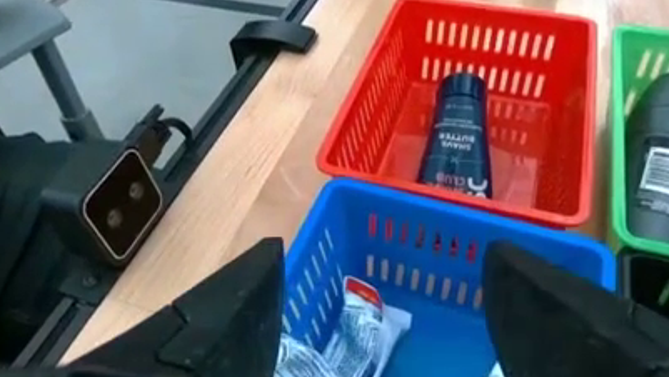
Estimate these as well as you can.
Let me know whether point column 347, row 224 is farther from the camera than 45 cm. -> No
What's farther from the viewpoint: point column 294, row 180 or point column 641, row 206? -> Point column 294, row 180
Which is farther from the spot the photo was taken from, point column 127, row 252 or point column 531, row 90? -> Point column 531, row 90
